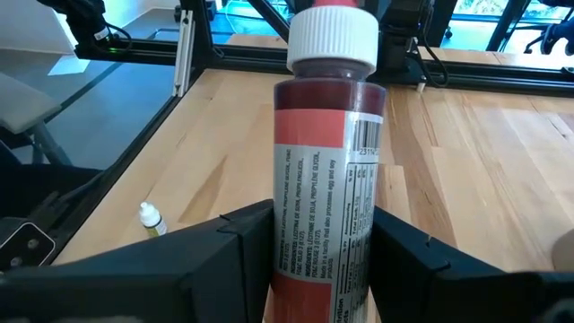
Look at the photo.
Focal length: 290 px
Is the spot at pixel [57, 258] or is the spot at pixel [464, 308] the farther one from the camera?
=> The spot at pixel [57, 258].
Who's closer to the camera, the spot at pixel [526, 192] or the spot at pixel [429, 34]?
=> The spot at pixel [526, 192].
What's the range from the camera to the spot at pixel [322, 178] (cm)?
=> 7.5 cm.
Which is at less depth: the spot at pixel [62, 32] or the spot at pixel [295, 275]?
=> The spot at pixel [295, 275].
